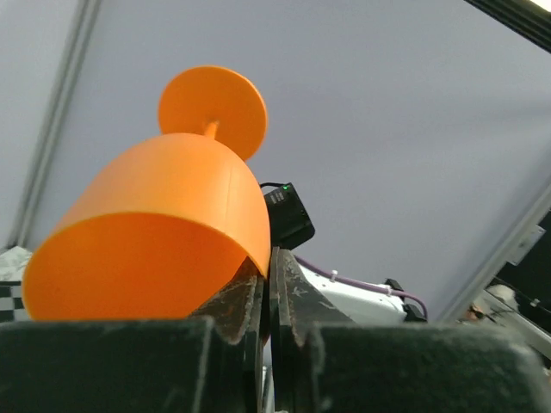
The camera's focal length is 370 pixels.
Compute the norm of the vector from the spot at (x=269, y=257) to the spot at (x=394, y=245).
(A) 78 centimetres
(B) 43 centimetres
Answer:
(A)
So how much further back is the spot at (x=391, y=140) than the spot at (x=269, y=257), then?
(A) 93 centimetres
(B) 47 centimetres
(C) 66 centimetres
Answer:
(C)
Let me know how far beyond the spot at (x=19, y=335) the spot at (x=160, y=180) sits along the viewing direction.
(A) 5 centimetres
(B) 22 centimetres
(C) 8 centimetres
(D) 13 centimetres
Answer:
(C)
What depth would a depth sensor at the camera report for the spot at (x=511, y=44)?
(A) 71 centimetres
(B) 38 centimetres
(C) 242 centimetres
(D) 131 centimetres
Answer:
(A)
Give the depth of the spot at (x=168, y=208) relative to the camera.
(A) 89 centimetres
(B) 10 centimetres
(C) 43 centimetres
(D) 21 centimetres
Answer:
(B)
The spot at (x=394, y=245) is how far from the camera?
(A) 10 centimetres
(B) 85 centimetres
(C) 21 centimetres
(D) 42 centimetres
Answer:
(B)
